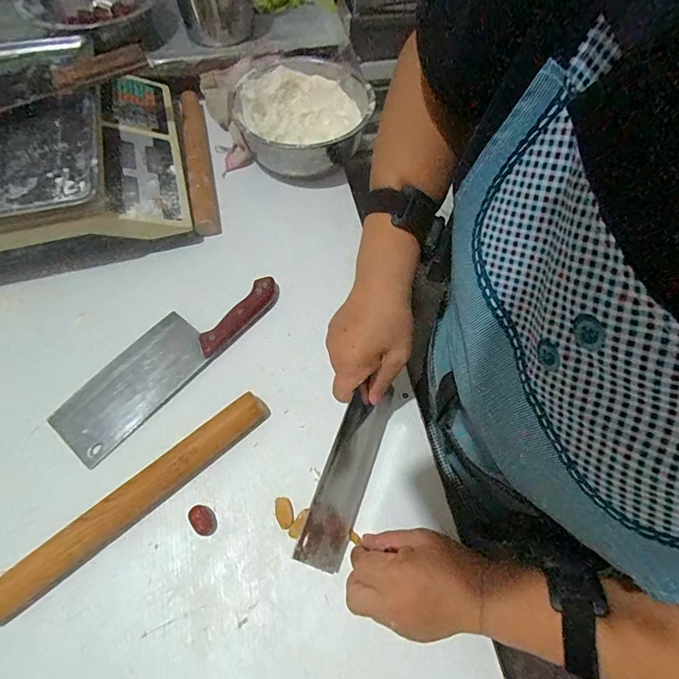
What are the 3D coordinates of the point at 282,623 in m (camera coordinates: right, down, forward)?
(-0.050, 0.251, 0.368)

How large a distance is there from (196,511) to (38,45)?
2.161ft

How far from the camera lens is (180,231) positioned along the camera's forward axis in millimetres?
541

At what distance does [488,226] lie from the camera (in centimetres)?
25.1

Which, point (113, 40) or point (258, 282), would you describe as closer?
point (258, 282)

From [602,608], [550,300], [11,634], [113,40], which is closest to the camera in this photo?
[550,300]

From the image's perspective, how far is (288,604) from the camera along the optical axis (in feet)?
1.223

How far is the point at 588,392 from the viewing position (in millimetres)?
207

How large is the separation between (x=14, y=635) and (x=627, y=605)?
489 millimetres

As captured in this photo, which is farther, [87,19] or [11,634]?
[87,19]

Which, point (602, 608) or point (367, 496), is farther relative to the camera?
point (367, 496)

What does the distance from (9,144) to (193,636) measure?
57.7 centimetres

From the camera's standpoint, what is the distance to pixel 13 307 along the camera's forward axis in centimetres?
50.8

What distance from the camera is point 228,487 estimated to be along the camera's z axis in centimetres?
42.1

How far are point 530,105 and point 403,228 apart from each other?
14.3 cm

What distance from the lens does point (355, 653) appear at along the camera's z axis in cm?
35.8

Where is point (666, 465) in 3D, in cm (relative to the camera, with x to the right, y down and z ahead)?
(14.5, 5.6, 18.4)

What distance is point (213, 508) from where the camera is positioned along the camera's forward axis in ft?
1.352

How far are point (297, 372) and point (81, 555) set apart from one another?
0.264 m

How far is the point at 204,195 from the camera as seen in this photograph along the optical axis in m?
0.570

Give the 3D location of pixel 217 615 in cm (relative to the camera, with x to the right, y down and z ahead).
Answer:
(-10.8, 24.6, 36.9)

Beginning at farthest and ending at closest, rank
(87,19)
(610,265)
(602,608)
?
(87,19), (602,608), (610,265)

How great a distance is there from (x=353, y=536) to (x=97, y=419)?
0.975 feet
